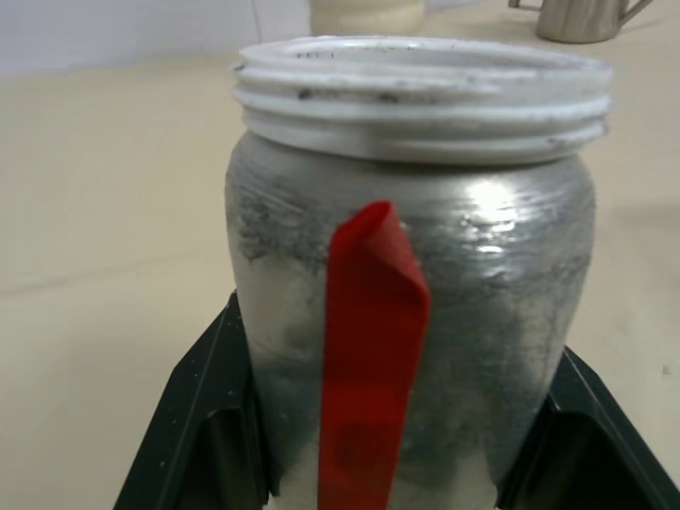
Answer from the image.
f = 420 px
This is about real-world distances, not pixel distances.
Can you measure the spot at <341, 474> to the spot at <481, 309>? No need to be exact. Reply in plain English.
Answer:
The straight-line distance between the spot at <341, 474> and the spot at <481, 309> is 0.03 m.
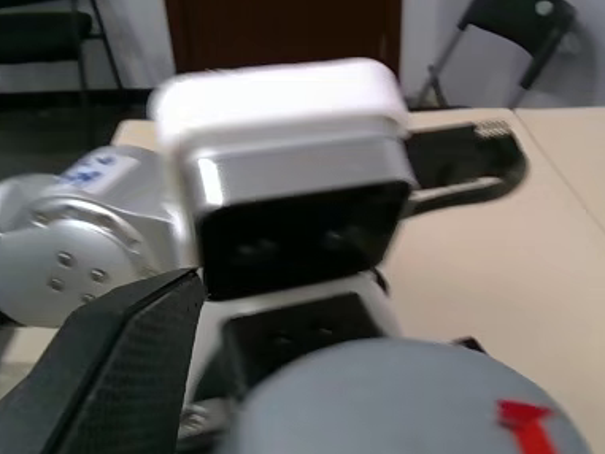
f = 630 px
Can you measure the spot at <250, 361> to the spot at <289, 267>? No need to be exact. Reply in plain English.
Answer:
The straight-line distance between the spot at <250, 361> and the spot at <289, 267> is 0.02 m.
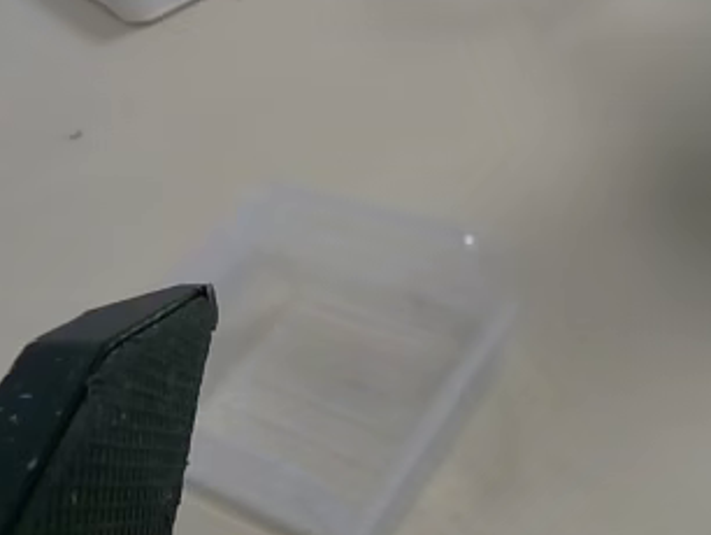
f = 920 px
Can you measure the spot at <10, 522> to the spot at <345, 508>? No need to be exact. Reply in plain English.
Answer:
The straight-line distance between the spot at <10, 522> and the spot at <345, 508> is 0.23 m.
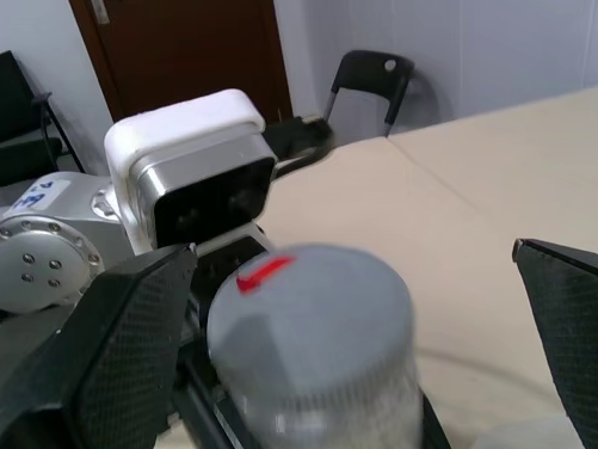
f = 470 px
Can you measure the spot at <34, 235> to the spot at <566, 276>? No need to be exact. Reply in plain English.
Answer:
The straight-line distance between the spot at <34, 235> and the spot at <566, 276> is 0.21 m.
